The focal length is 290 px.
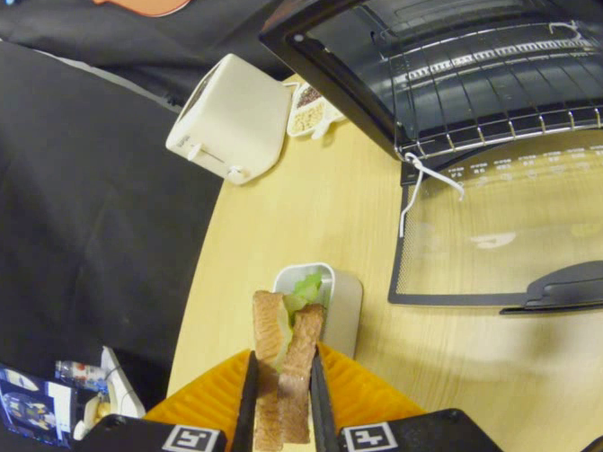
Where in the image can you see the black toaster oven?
(474, 56)

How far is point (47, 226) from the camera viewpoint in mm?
563

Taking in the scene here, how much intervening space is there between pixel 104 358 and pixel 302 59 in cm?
97.9

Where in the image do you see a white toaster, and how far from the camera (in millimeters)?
(233, 119), 356 millimeters

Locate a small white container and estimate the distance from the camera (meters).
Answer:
(344, 304), 0.219 meters

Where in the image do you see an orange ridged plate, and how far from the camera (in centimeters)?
(366, 393), 8.9 centimeters

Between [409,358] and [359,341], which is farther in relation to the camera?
[359,341]

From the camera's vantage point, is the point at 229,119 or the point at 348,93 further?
the point at 229,119

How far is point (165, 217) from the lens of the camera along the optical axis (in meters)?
0.800

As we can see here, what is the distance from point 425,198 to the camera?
24.1 centimetres

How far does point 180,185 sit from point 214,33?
1.711 feet

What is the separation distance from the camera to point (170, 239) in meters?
0.812

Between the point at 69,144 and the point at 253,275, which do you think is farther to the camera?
the point at 69,144

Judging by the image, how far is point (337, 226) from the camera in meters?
0.305

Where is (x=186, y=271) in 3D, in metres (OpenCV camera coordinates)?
(-0.361, 0.164, 0.851)

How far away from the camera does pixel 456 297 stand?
18.1 centimetres

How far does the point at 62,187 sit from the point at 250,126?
626 mm

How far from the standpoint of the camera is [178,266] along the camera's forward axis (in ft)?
2.736

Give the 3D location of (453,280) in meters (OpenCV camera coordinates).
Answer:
(0.115, 0.046, 0.193)

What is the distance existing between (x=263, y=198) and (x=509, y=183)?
33.8 cm

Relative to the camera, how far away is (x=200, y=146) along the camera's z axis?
1.182 feet

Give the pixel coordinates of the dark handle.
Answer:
(587,285)
